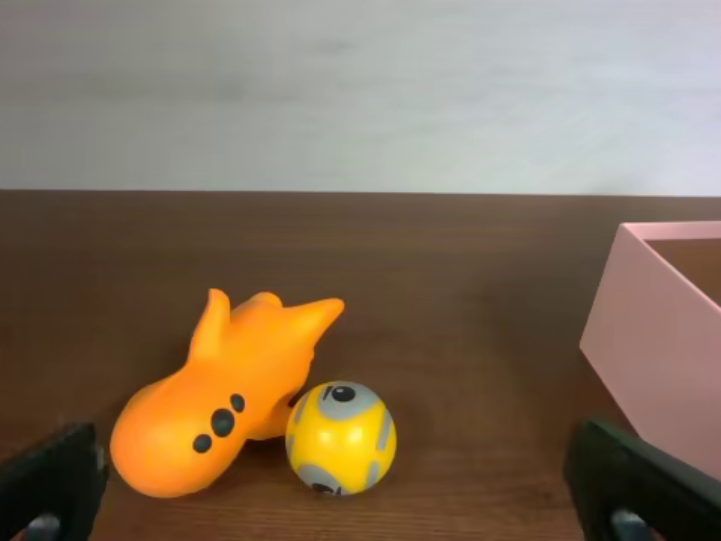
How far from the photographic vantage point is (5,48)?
53.4 cm

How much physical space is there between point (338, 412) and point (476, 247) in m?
0.309

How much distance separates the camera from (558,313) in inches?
16.09

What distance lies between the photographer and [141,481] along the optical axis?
228mm

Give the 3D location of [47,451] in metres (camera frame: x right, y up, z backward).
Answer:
(-0.051, -0.029, -0.076)

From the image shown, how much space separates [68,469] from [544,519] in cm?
24.4

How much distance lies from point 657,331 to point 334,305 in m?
0.188

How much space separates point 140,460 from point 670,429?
275 mm

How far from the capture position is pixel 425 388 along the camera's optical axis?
1.090 ft

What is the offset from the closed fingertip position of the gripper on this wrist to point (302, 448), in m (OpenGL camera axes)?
(-0.024, -0.054, -0.143)

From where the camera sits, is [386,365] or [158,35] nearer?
[386,365]

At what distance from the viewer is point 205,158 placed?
0.597 metres

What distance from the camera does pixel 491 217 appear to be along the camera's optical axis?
1.848 ft

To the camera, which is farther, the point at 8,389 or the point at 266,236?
the point at 266,236

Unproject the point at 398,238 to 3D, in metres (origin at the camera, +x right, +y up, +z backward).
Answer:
(0.040, 0.034, -0.516)

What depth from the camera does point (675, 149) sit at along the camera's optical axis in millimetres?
590

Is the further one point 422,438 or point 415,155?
point 415,155

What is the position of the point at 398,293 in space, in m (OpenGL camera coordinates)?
(0.033, -0.020, -0.428)

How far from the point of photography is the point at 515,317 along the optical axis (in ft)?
1.317

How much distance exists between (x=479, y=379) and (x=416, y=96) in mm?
351

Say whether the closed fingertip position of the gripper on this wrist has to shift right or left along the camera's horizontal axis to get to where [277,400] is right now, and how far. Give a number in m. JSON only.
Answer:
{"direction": "left", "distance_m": 0.044}

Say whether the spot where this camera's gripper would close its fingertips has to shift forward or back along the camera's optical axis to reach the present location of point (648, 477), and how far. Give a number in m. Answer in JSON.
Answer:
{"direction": "back", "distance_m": 0.022}

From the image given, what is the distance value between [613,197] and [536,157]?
0.112m

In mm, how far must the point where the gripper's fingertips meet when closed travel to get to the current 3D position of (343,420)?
146

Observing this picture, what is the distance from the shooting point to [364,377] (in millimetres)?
339

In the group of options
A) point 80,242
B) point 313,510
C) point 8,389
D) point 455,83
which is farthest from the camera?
point 455,83

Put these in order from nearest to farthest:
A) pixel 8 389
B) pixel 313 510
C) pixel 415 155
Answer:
1. pixel 313 510
2. pixel 8 389
3. pixel 415 155
